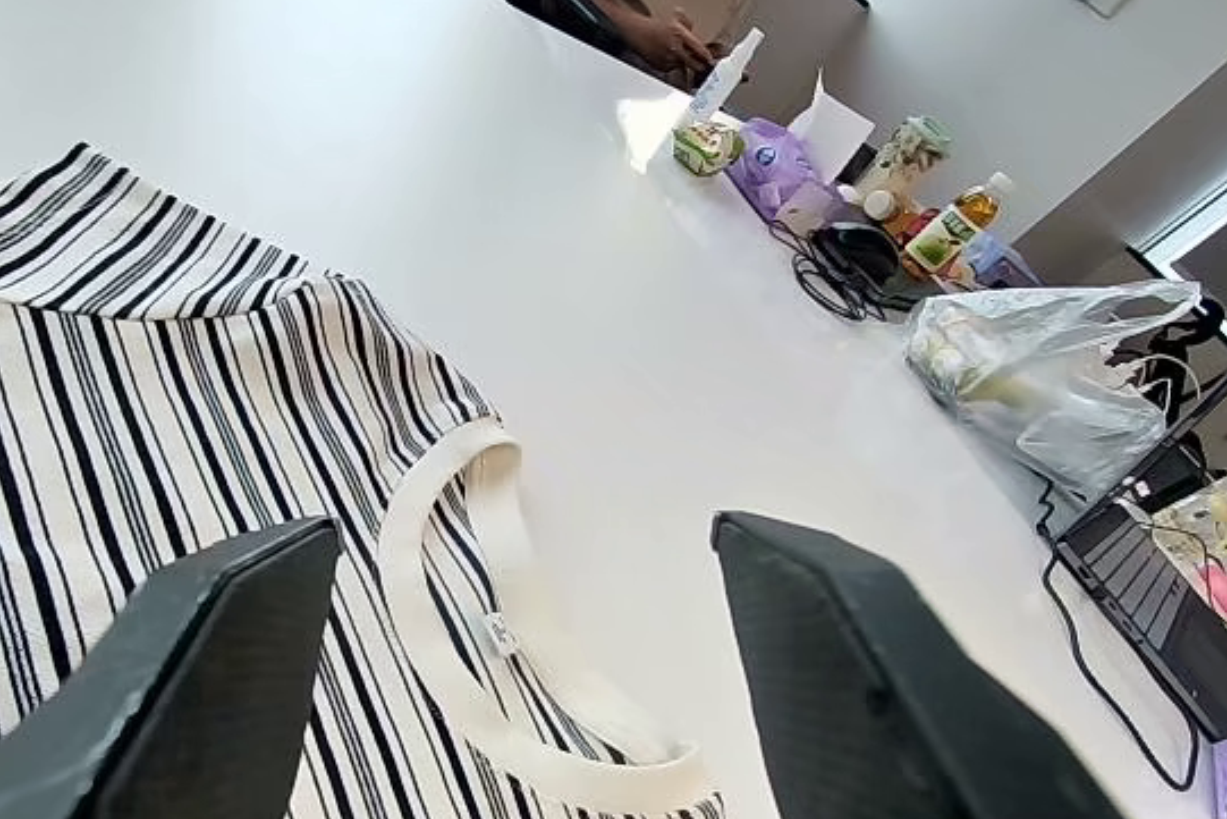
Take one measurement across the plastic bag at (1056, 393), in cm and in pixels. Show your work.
Physical size ≈ 19.3 cm
Opposite edges: (1051, 290), (1062, 484)
Size in pixels = sqrt((1062 - 1051)^2 + (484 - 290)^2) = 194 px
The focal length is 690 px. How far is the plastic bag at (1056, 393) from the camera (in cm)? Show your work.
Distance from the camera = focal length * physical size / size in pixels = 690 * 19.3 / 194 = 68.6 cm
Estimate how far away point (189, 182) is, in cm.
30.4
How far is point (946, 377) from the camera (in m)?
0.716
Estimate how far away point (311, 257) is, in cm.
31.9
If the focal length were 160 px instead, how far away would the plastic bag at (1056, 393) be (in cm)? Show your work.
Distance from the camera = focal length * physical size / size in pixels = 160 * 19.3 / 194 = 15.9 cm
